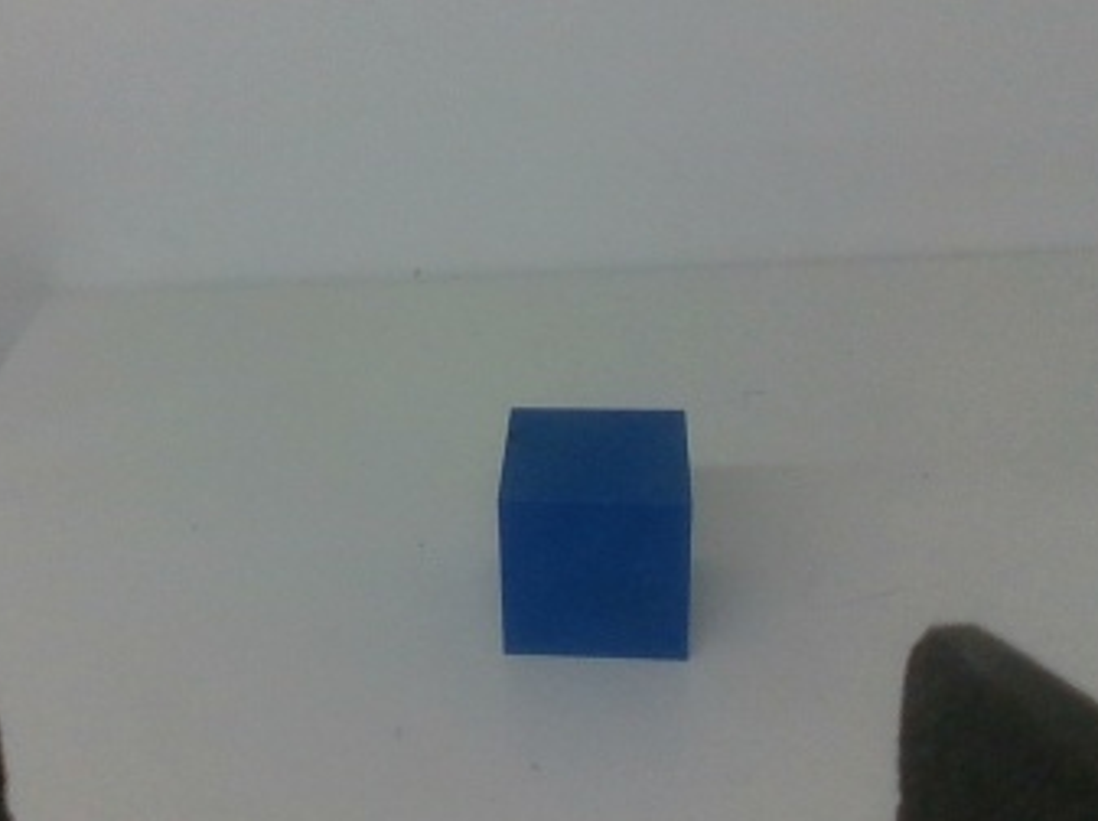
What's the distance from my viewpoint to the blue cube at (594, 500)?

38.4 cm.

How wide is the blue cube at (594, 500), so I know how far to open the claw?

4.9 cm.

